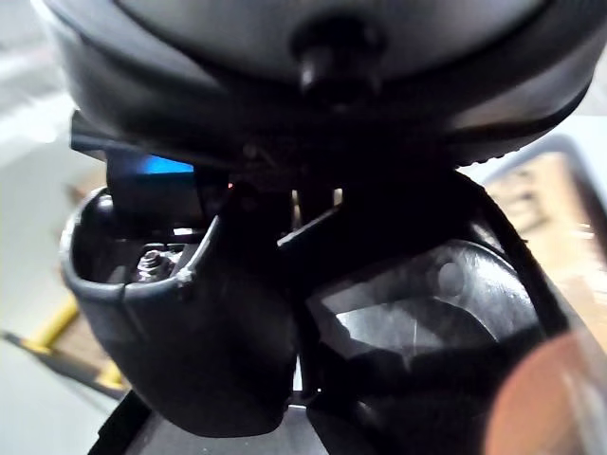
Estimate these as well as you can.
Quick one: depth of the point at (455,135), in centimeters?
Approximately 6 cm.
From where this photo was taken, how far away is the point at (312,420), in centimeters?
Approximately 8 cm.
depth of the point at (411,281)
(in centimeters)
Approximately 9 cm.
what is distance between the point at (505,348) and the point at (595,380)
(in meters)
Approximately 0.02 m.
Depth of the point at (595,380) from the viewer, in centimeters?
Approximately 6 cm.
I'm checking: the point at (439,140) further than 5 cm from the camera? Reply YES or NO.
YES.
